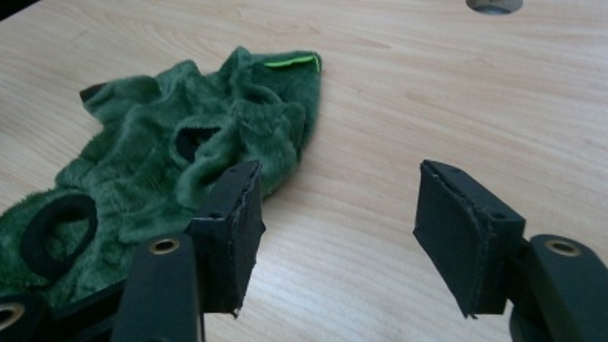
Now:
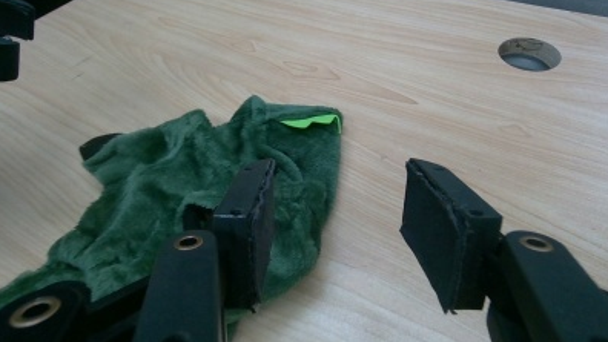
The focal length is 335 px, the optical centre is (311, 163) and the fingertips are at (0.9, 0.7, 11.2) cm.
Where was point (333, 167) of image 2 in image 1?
[313, 97]
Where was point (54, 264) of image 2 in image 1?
[60, 186]
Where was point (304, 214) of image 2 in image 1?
[284, 125]
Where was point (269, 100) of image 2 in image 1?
[254, 51]
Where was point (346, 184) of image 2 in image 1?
[325, 115]
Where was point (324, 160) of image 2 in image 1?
[304, 91]
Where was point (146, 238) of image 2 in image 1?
[143, 161]
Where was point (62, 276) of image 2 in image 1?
[68, 192]
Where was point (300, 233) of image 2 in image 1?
[280, 137]
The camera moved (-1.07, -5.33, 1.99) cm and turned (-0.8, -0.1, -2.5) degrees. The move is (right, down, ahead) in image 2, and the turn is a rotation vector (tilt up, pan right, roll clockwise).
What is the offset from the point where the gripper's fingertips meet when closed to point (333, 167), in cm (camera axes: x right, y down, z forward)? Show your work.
Match in image 1: (313, 97)
Lens distortion: small
With the camera's turn undone = (313, 97) rotated by (0.8, 0.1, 2.5) degrees = (317, 92)
Disparity in y = 92 - 167 = -75 px
Pixels from centre = 92 - 163 = -71 px
Depth = (focal length × move down - pixels from centre × move ahead) / disparity = (335 × (-5.33) - (-71) × 1.99) / (-75) = (-1785.55 - (-141.29)) / (-75) = -1644.26 / (-75) = 21.9 cm
Right of the camera = (x - centre x) × depth / focal length = (333 - 311) × 21.9 / 335 = 1.4 cm
Down from the camera = (y - centre y) × depth / focal length = (167 - 163) × 21.9 / 335 = 0.3 cm
From the fingertips = (right, down, depth) - fingertips = (1.4, 0.3, 21.9) - (0.9, 0.7, 11.2) = (0.5, -0.4, 10.7) cm
Would closing now pinch that exact spot? no
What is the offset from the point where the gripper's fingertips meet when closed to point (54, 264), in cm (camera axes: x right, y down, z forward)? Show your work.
Match in image 1: (60, 186)
Lens distortion: small
With the camera's turn undone = (60, 186) rotated by (0.8, 0.1, 2.5) degrees = (60, 170)
Disparity in y = 170 - 264 = -94 px
Pixels from centre = 170 - 163 = 7 px
Depth = (focal length × move down - pixels from centre × move ahead) / disparity = (335 × (-5.33) - 7 × 1.99) / (-94) = (-1785.55 - 13.93) / (-94) = -1799.48 / (-94) = 19.1 cm
Right of the camera ≈ -14.8 cm
Down from the camera ≈ 5.8 cm
From the fingertips = (right, down, depth) - fingertips = (-14.8, 5.8, 19.1) - (0.9, 0.7, 11.2) = (-15.7, 5.1, 7.9) cm
Would closing now pinch that exact spot? no
